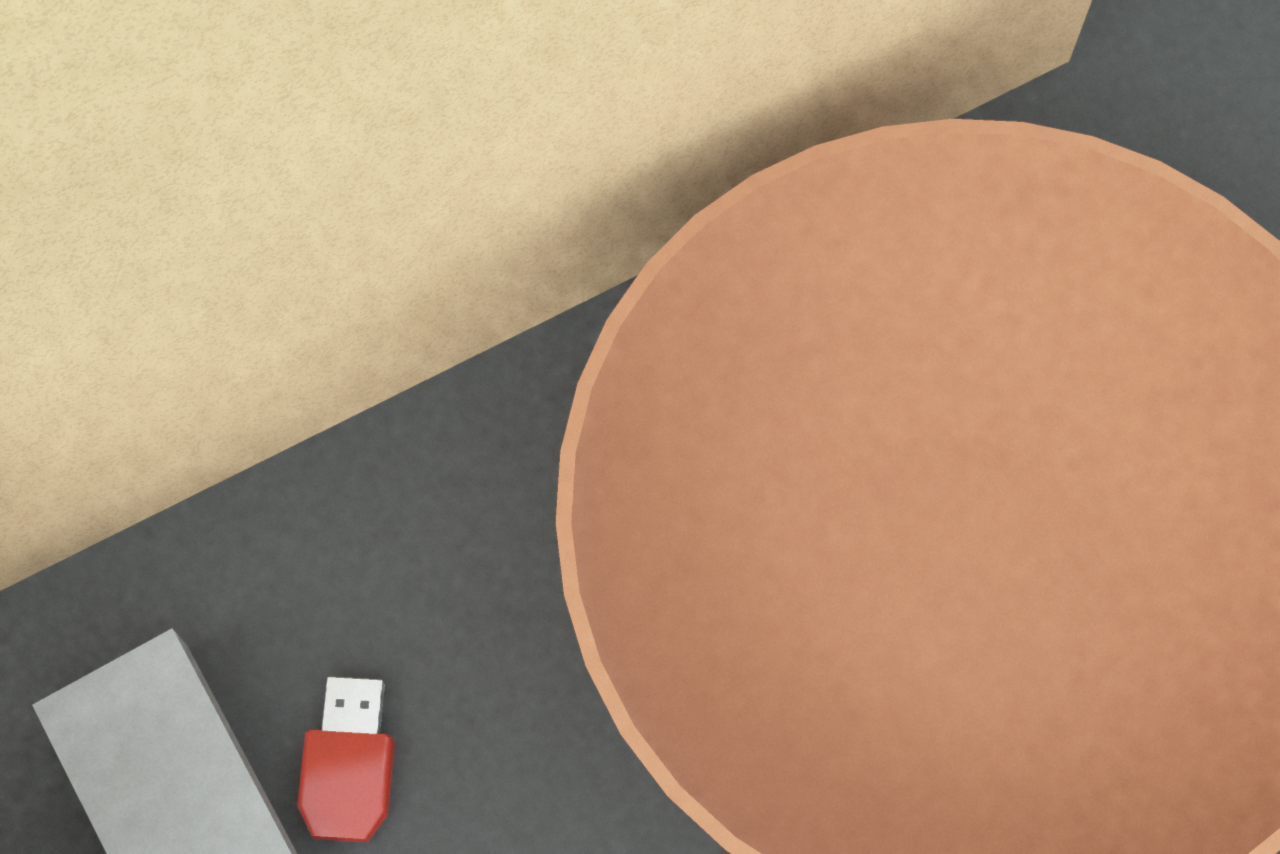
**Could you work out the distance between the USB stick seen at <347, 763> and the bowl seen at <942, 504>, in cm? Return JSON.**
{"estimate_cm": 14.1}

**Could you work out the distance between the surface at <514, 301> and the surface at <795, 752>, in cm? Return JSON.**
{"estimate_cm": 11.5}

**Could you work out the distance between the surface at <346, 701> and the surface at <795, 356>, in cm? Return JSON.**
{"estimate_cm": 12.3}

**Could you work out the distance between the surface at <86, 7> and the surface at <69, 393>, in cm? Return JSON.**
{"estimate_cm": 12.3}

